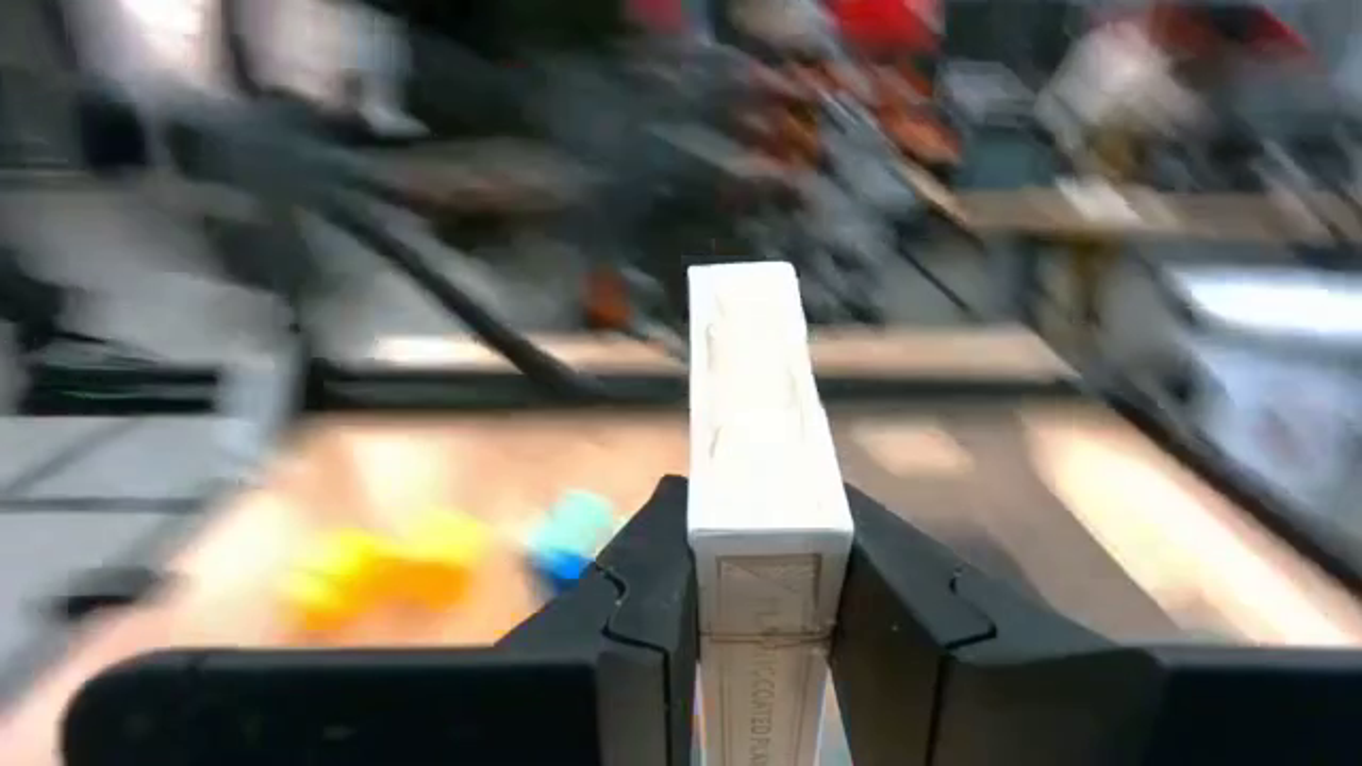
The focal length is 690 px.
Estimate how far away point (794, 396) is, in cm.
9.7
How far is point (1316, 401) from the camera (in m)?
1.610
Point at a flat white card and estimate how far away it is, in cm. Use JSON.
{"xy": [756, 405], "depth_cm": 9.5}
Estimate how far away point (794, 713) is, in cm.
9.6
